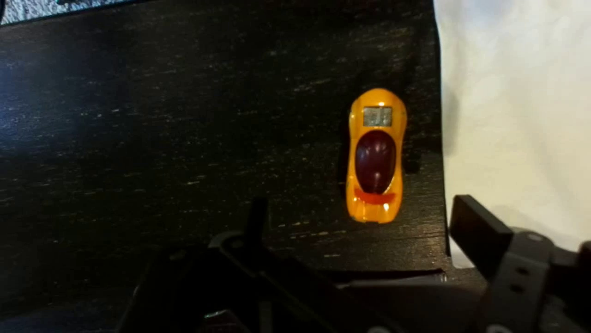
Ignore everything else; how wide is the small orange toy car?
2.8cm, roughly.

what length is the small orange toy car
close to 7.1cm

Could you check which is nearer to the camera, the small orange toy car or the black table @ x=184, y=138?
The small orange toy car is closer to the camera.

